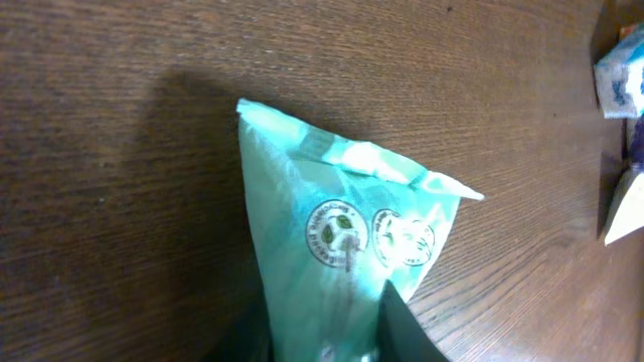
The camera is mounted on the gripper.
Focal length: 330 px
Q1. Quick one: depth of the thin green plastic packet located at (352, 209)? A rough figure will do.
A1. 3 inches

